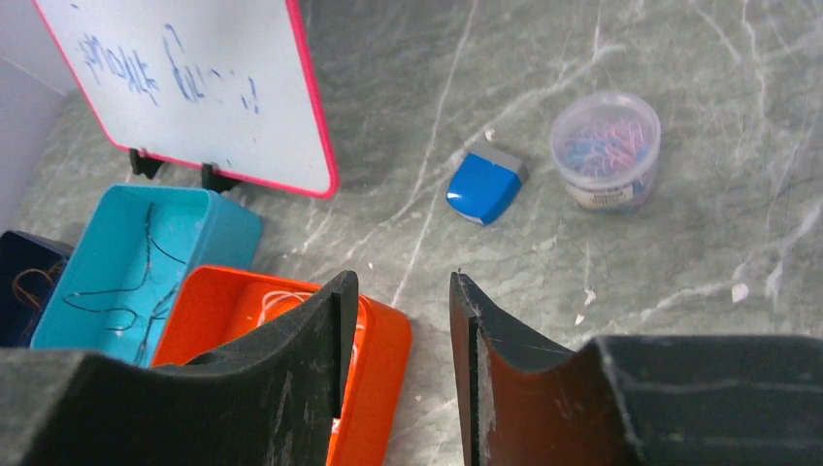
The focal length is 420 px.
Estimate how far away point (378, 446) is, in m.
0.273
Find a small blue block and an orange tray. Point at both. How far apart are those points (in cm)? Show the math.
Small blue block: pixel (489, 177), depth: about 29.8 cm
Orange tray: pixel (218, 313), depth: about 36.5 cm
Gap across the image: about 24.9 cm
Depth gap = 36.5 - 29.8 = 6.7 cm
Total distance = sqrt(gap across the image^2 + depth gap^2) = sqrt(24.9^2 + 6.7^2) = 25.8 cm
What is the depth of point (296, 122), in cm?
30.8
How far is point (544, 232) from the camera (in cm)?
28.9
